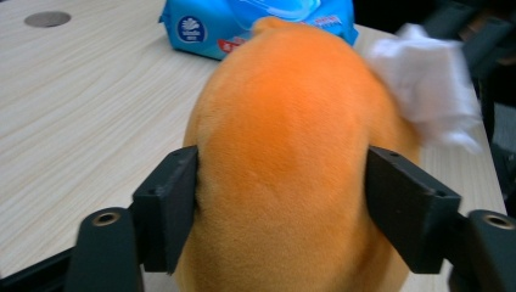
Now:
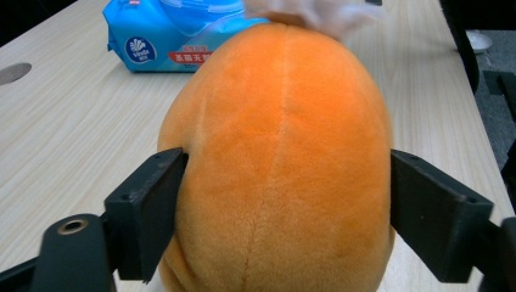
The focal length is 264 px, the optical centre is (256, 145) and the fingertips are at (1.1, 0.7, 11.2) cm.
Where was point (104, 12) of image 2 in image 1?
out of view
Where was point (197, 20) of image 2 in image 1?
[256, 16]
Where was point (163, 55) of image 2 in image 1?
[212, 40]
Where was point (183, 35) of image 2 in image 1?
[239, 27]
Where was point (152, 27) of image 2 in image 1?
[211, 11]
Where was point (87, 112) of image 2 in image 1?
[124, 74]
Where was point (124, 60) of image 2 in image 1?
[171, 35]
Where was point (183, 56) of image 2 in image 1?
[231, 46]
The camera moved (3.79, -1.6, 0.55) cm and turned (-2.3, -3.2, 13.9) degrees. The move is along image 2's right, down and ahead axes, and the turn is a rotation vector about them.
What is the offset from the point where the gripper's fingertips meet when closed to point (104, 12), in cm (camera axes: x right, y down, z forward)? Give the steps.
Match in image 1: out of view, so can't triangulate
Estimated depth ≈ 25.8 cm
Right of the camera ≈ -15.1 cm
Down from the camera ≈ -13.1 cm
From the fingertips = (right, down, depth) - fingertips = (-15.1, -13.1, 25.8) - (1.1, 0.7, 11.2) = (-16.2, -13.8, 14.6) cm
Between the fingers? no
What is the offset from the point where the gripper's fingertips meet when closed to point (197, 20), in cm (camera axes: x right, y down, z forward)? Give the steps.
Match in image 1: (256, 16)
Lens distortion: small
Without the rotation = (256, 16) rotated by (2.3, 3.2, -13.9) degrees = (238, 5)
Parallax in x = 238 - 197 = 41 px
Pixels from centre = 238 - 256 = -18 px
Depth = (focal length * move right - pixels from centre * move ahead) / parallax = (264 * 3.79 - (-18) * 0.55) / 41 = (1000.56 - (-9.9)) / 41 = 1010.46 / 41 = 24.6 cm
Right of the camera ≈ -5.5 cm
Down from the camera ≈ -11.8 cm
From the fingertips = (right, down, depth) - fingertips = (-5.5, -11.8, 24.6) - (1.1, 0.7, 11.2) = (-6.6, -12.5, 13.4) cm
Between the fingers? no
